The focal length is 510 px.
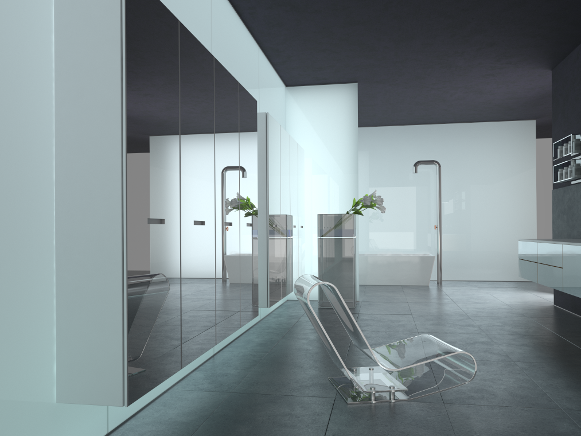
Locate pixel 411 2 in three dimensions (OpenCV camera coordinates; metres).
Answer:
(1.36, -2.42, 5.76)

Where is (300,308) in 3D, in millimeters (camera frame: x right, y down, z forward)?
(162, 1430, 7965)

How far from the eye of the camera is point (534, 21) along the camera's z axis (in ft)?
20.7

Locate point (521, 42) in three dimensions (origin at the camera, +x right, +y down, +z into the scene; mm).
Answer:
(3163, -2402, 7025)

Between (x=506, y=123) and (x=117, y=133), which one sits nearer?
(x=117, y=133)

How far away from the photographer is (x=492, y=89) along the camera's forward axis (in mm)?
9373

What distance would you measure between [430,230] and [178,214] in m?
9.95

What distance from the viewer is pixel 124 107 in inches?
101

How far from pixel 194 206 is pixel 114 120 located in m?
1.02

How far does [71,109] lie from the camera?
2.61m

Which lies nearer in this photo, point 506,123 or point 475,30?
point 475,30

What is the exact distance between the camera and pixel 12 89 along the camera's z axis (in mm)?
2333

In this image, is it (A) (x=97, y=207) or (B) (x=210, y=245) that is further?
(B) (x=210, y=245)

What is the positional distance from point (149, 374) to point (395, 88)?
25.2 feet

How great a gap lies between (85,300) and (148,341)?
0.41 m

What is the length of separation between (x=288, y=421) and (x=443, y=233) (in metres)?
9.73

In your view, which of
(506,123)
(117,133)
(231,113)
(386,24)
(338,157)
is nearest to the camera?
(117,133)

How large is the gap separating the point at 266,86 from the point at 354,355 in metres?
4.26

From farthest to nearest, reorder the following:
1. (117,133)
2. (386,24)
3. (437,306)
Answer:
(437,306), (386,24), (117,133)

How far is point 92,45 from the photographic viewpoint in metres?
2.59

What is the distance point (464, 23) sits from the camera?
6.35 meters

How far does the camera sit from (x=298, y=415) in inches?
133

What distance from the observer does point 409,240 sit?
40.5 ft
